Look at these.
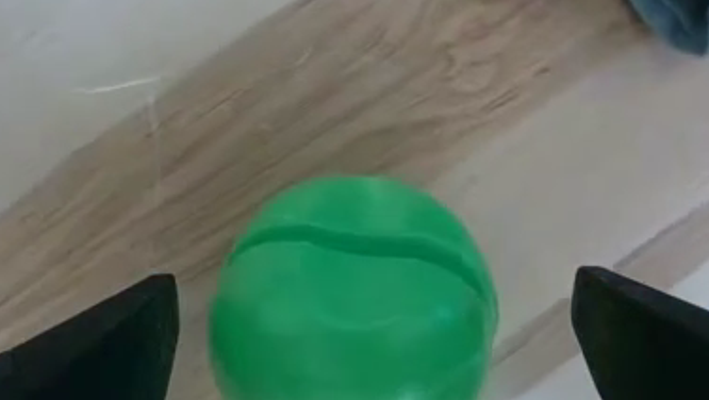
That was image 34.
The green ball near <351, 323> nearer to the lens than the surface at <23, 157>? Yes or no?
Yes
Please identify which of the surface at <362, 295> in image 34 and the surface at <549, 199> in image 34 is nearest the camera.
The surface at <362, 295> in image 34
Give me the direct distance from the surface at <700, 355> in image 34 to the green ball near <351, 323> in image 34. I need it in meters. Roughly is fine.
0.04 m
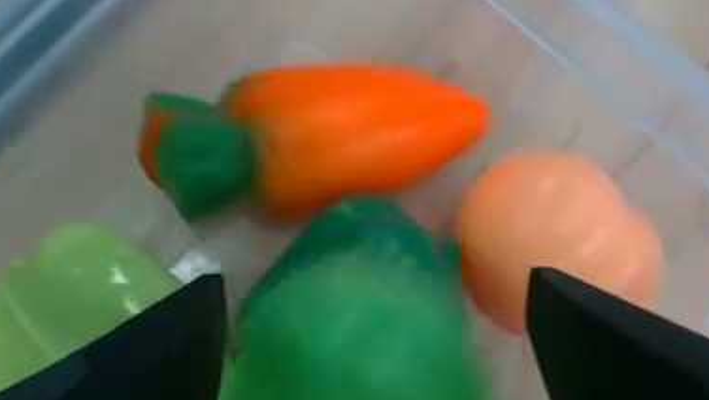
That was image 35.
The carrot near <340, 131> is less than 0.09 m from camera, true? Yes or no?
No
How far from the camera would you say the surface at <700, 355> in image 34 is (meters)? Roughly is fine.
0.08 m
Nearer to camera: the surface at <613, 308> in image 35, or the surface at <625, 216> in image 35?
The surface at <613, 308> in image 35
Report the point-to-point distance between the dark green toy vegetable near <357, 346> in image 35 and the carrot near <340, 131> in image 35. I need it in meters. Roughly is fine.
0.05 m
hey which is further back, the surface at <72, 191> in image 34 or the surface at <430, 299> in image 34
The surface at <72, 191> in image 34
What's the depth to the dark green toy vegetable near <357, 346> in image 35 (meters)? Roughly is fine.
0.11 m
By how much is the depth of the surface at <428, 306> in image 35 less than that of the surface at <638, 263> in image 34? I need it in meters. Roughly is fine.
0.03 m
